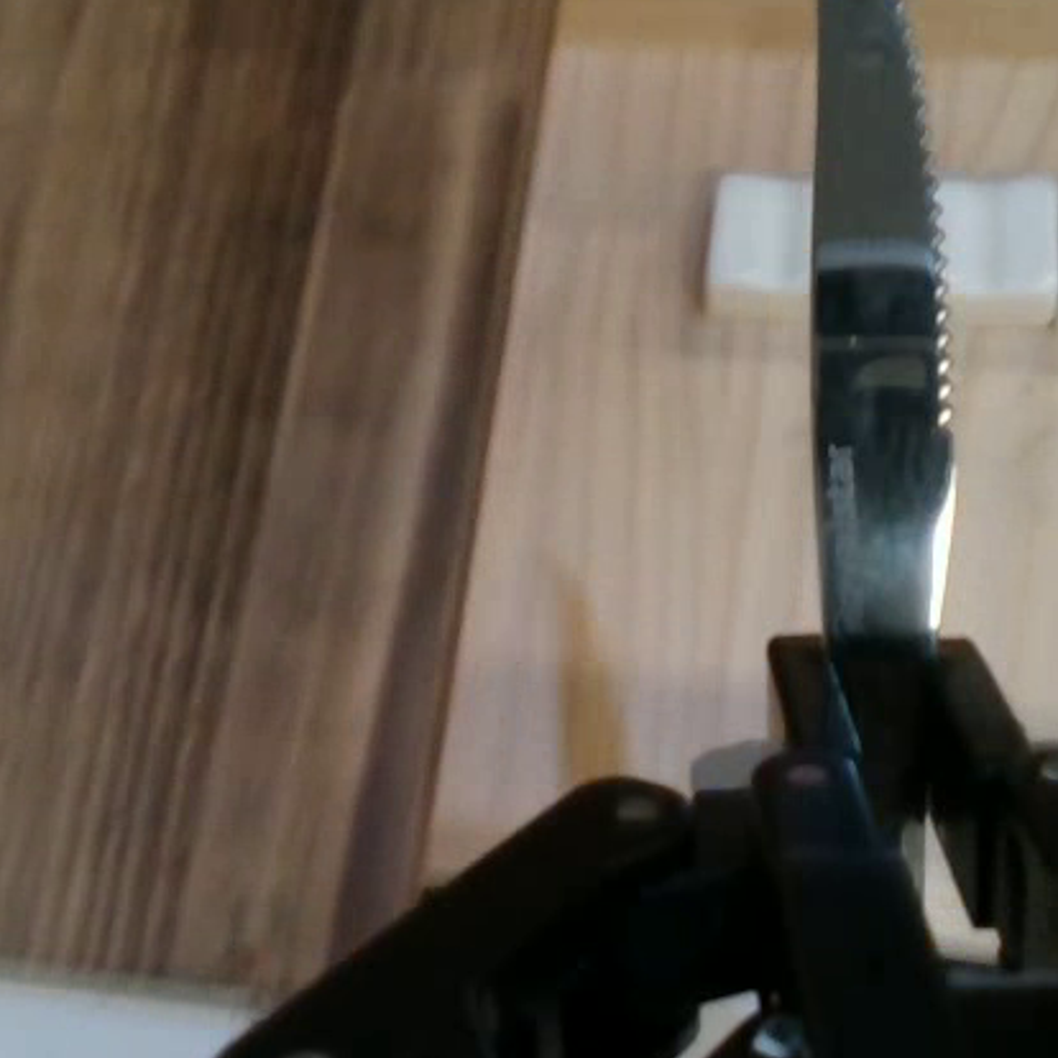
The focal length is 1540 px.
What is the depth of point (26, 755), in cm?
35.8
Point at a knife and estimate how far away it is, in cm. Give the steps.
Pixel: (885, 471)
Edges: (814, 342), (947, 338)
Span in the image = √((947 - 814)² + (342 - 338)²) = 133 px
Real span ≈ 1.4 cm
Distance = focal length · real span / span in the image = 1540 · 1.4 / 133 = 16.2 cm
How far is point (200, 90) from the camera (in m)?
0.411
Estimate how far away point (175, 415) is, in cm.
38.1
